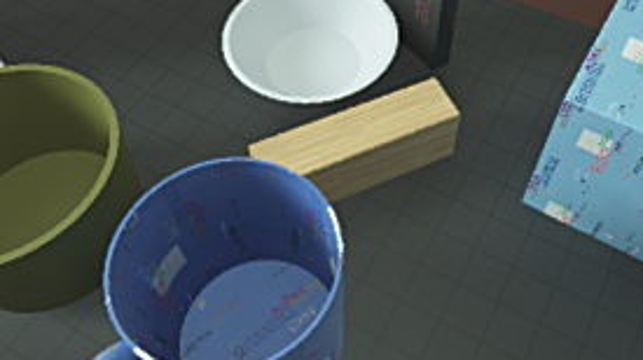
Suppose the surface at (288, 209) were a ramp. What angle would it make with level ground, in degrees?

89

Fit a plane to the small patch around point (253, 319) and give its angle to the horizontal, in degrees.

0

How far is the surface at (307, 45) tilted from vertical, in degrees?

90

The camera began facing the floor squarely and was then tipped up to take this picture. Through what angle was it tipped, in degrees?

31

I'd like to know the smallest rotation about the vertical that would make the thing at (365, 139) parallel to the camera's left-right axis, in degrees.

23

